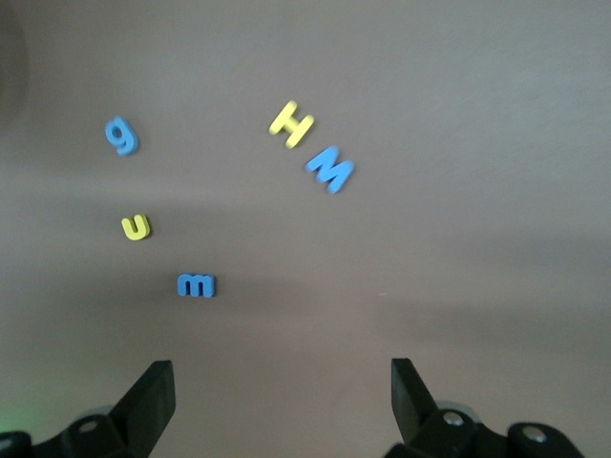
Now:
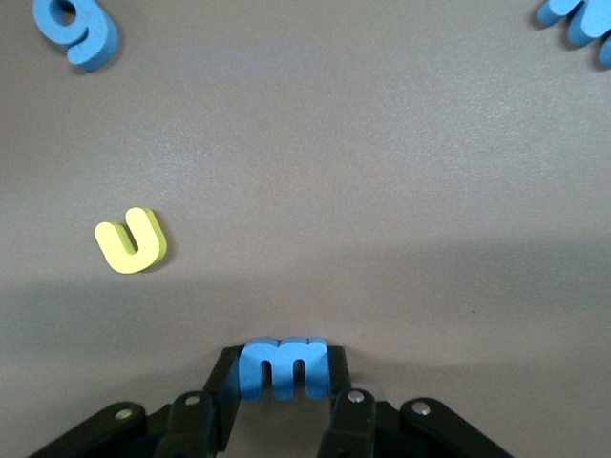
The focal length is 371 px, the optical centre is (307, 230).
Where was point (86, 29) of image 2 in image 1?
[125, 141]
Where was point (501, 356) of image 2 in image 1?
[274, 297]
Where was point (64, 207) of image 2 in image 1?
[109, 208]
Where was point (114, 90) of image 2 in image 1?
[134, 164]
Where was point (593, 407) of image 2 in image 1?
[307, 322]
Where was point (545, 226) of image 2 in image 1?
[298, 250]
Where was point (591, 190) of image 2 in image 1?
[318, 239]
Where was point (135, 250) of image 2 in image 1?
[136, 231]
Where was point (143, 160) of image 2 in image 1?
[143, 195]
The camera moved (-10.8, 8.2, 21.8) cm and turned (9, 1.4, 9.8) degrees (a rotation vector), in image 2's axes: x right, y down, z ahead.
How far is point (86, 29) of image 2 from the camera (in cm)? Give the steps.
Match in image 1: (125, 141)
Lens distortion: small
Corrected for the turn = (125, 141) rotated by (-9, -1.4, -9.8) degrees = (110, 232)
Shift in y = 232 - 29 = 203 px
Pixels from centre = 232 - 230 = 2 px
Depth = (focal length * move down - pixels from centre * move ahead) / shift = (371 * 8.2 - 2 * 21.8) / 203 = (3042.2 - 43.6) / 203 = 2998.6 / 203 = 14.8 cm
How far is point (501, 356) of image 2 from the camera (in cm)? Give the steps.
Match in image 1: (274, 297)
Lens distortion: small
Corrected for the turn = (274, 297) rotated by (-9, -1.4, -9.8) degrees = (281, 365)
Shift in x = 281 - 501 = -220 px
Pixels from centre = 281 - 307 = -26 px
Depth = (focal length * move right - pixels from centre * move ahead) / shift = (371 * (-10.8) - (-26) * 21.8) / (-220) = (-4006.8 - (-566.8)) / (-220) = -3440 / (-220) = 15.6 cm
